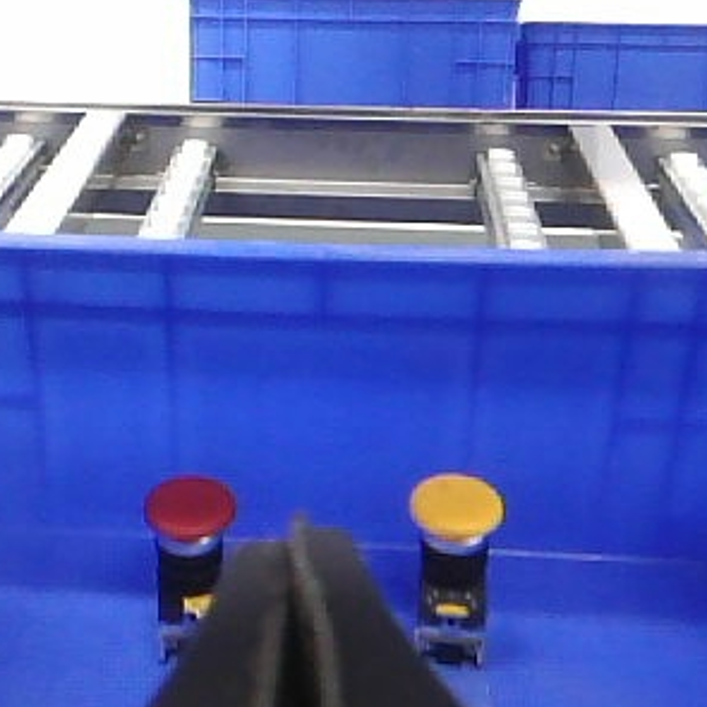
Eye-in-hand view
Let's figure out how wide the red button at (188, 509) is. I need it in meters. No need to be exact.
0.04

